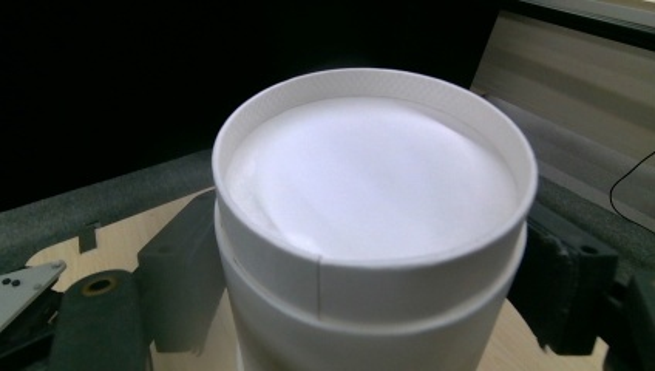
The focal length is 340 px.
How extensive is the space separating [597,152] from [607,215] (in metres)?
0.275

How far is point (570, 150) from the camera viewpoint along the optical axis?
4.643ft

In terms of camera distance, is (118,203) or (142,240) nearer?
(142,240)

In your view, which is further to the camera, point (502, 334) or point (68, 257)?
point (68, 257)

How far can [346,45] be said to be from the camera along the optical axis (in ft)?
3.579

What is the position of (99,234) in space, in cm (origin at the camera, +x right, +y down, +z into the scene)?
(-32.2, 7.0, 47.3)

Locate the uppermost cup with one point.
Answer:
(371, 201)

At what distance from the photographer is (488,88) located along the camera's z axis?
5.298 ft

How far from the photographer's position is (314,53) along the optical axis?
1.079 meters

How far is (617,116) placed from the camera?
1.231 metres

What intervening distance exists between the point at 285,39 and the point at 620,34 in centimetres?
90.2

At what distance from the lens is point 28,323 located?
23.0 centimetres

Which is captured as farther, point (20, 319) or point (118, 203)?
point (118, 203)

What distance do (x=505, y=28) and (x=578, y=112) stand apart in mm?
458

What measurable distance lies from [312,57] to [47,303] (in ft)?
3.256

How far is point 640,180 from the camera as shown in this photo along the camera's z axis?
1260 millimetres

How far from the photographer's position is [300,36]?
40.97 inches

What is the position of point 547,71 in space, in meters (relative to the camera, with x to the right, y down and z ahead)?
(0.902, -0.462, 1.361)
